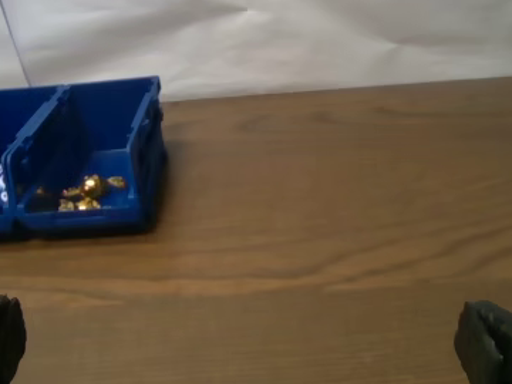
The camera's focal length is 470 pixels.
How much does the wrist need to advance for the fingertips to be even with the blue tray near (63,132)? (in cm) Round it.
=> Roughly 33 cm.
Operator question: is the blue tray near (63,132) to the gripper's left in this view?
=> Yep.
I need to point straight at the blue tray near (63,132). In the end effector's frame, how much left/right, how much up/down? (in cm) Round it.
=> 18 cm left and 12 cm down.
